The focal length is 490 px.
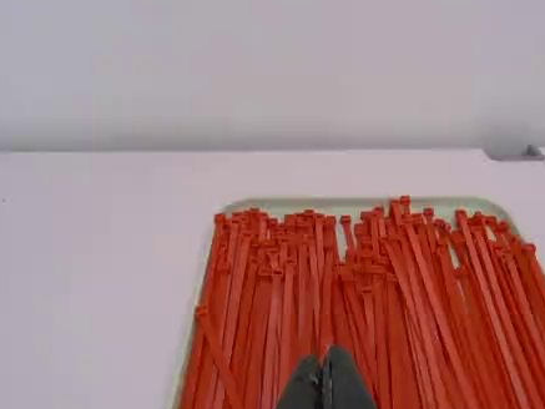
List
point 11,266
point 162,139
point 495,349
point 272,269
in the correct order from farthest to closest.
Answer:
point 162,139, point 11,266, point 272,269, point 495,349

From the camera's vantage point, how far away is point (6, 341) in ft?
1.126

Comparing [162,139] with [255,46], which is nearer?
[255,46]

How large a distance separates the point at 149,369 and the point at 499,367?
0.726 feet

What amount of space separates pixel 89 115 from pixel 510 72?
1.599ft

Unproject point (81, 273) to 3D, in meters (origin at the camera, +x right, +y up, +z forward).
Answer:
(-0.149, -0.054, 0.398)

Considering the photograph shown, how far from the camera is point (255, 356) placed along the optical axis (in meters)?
0.311

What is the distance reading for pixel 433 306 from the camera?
0.332 m

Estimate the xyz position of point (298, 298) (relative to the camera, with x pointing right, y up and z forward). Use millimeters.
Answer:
(19, -67, 350)

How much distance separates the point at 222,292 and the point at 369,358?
0.383ft

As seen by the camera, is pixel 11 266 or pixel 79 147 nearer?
pixel 11 266

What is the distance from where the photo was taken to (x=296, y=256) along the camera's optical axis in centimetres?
39.2

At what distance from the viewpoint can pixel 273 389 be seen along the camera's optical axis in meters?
0.293

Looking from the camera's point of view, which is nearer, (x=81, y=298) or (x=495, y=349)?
(x=495, y=349)

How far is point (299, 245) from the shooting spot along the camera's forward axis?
404mm

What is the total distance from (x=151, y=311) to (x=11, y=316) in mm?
98

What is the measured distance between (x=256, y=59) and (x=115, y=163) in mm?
192

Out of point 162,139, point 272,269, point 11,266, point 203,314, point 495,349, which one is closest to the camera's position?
point 495,349

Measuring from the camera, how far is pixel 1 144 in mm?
607

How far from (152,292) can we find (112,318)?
0.034 meters

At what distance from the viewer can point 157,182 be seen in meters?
0.513

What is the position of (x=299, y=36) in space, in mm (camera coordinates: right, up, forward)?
(30, 181, 523)

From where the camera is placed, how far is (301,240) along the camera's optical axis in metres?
0.410
